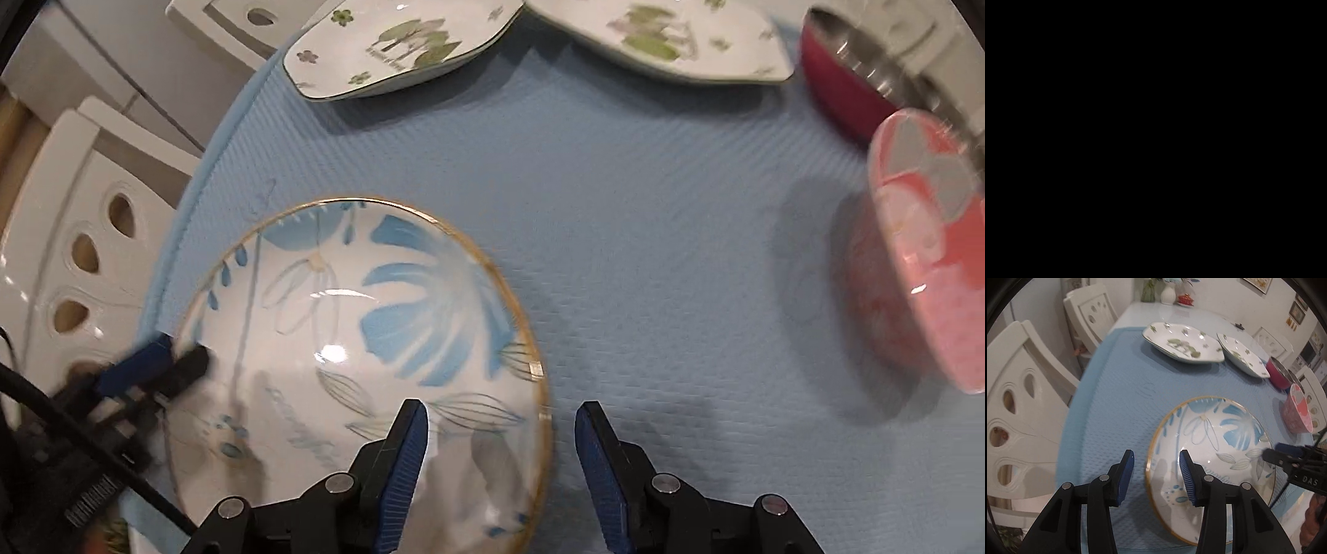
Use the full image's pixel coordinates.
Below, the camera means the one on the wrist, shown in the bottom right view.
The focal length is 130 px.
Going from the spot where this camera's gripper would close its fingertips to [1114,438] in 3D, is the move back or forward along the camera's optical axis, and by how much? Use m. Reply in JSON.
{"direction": "forward", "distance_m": 0.026}

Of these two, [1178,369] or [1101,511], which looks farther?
[1178,369]

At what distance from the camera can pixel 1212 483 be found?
0.225 ft

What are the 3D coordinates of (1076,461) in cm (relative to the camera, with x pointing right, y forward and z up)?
(-9.7, 13.4, -5.1)

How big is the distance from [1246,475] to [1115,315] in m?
0.774

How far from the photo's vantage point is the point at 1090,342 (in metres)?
0.320

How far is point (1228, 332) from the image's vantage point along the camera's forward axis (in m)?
0.445

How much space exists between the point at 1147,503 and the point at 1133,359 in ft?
0.775

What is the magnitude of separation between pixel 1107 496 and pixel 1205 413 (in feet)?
0.512

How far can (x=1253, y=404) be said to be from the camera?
0.717ft

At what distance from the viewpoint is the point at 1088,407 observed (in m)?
0.171

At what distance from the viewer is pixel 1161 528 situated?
11.1cm

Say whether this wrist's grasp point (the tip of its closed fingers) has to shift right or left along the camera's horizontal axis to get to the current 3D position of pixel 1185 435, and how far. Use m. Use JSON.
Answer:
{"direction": "right", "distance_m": 0.037}

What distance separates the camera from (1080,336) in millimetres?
291

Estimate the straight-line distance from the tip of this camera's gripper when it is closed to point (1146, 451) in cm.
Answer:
2.6

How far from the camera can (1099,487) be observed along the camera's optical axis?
6.6 centimetres

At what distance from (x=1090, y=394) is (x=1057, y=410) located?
0.448 feet

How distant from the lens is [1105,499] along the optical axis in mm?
60

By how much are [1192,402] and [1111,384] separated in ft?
0.418

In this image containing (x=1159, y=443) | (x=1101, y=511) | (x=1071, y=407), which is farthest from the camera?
(x=1071, y=407)

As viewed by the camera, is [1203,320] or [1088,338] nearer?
[1088,338]

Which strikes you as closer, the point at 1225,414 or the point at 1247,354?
the point at 1225,414

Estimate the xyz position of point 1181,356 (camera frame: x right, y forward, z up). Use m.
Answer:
(0.055, 0.242, 0.131)

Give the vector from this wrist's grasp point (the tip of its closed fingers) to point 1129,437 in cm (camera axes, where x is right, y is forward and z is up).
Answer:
(-3.2, 2.9, 1.3)

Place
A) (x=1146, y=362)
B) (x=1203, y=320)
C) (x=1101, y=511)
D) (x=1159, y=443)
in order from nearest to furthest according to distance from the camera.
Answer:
(x=1101, y=511) < (x=1159, y=443) < (x=1146, y=362) < (x=1203, y=320)

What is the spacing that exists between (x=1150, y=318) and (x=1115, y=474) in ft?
1.697

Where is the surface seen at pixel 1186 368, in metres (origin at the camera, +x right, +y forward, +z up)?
(0.060, 0.234, 0.099)
